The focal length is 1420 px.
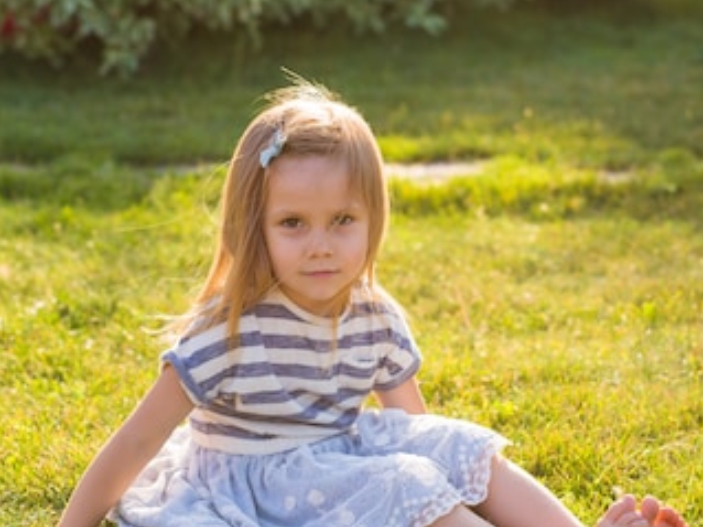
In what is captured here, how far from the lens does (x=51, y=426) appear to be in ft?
10.7

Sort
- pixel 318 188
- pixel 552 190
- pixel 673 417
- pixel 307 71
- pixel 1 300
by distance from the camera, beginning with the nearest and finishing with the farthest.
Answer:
pixel 318 188 → pixel 673 417 → pixel 1 300 → pixel 552 190 → pixel 307 71

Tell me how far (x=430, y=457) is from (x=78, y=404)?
1058mm

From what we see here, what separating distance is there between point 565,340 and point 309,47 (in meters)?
5.17

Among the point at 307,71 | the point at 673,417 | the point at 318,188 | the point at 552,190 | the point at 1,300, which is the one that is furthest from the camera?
the point at 307,71

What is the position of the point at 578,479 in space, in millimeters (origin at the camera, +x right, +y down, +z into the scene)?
(490, 466, 3066)

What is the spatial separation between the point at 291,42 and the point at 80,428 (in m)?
5.92

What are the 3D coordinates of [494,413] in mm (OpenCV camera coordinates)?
(342, 358, 3388)

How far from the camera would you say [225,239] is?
273cm

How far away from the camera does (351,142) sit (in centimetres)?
264

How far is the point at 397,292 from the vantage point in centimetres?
447

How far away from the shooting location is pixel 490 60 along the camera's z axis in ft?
29.3

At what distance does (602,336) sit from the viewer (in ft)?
13.4

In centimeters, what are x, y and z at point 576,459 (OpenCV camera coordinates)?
(50, 43, 314)

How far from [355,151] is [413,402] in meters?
0.63

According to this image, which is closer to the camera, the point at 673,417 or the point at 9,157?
the point at 673,417

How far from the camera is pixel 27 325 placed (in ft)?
13.1

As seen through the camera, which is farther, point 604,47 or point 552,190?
point 604,47

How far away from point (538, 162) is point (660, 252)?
52.0 inches

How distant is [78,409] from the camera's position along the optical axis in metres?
3.37

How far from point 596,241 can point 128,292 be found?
173 centimetres

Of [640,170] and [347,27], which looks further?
[347,27]

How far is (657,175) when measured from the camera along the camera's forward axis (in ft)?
19.2
